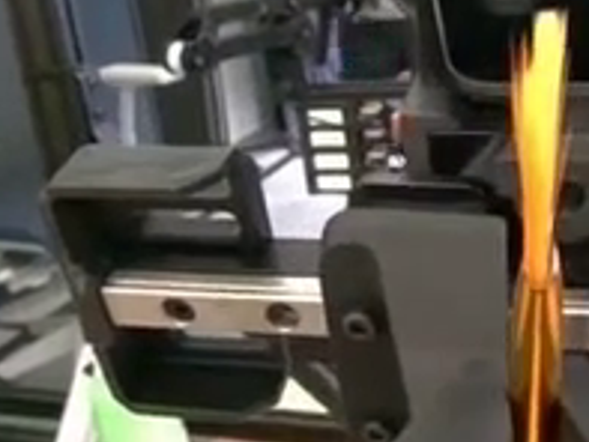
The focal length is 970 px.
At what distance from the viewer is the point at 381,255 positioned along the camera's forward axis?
0.473ft

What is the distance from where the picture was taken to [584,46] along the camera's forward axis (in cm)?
15.0

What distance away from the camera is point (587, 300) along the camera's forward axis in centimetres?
15.7

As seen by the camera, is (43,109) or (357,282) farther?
(43,109)

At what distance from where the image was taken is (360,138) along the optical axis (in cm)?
183.0

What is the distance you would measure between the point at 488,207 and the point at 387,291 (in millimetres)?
26

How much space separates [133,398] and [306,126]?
66.24 inches

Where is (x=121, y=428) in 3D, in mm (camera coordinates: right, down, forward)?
(-96, 119, 578)

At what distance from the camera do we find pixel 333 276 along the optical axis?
0.485ft

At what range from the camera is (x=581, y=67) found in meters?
0.154

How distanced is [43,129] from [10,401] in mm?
296

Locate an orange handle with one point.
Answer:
[536,225]

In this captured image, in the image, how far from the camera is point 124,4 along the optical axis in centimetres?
349.9

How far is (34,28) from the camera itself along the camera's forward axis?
636 mm

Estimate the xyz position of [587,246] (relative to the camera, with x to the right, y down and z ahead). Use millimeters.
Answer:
(49, 4, 156)

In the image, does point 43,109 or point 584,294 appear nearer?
point 584,294
